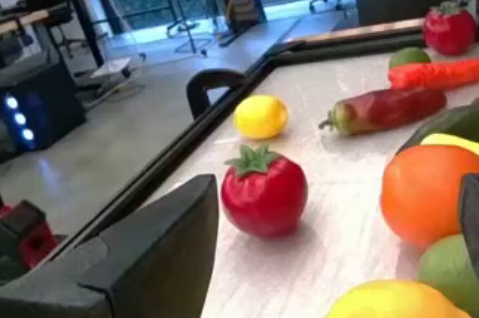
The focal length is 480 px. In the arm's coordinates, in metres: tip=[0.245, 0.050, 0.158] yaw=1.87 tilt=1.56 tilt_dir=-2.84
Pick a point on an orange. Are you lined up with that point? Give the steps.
Orange: at (426, 170)
Where the gripper would land if it went straight down: below the image
Gap right in the image ≈ 0.052 m
Gap up in the image ≈ 0.170 m
Image right, in the arm's axes = (cos(yaw), sin(yaw)) = (cos(1.87), sin(1.87)) = (-0.295, 0.956)
Image up, in the arm's axes = (-sin(yaw), cos(yaw)) = (-0.956, -0.295)
Move = gap right · image right + gap up · image up = 0.052 · (-0.295, 0.956) + 0.170 · (-0.956, -0.295) = (-0.178, 0.000) m
Goal = tip + move = (0.245, 0.050) + (-0.178, 0.000) = (0.067, 0.050) m
Length of the move = √((-0.178)² + 0.000²) = 0.178 m
Lined up (within 0.02 m)? 0.178 ≥ 0.02, so no
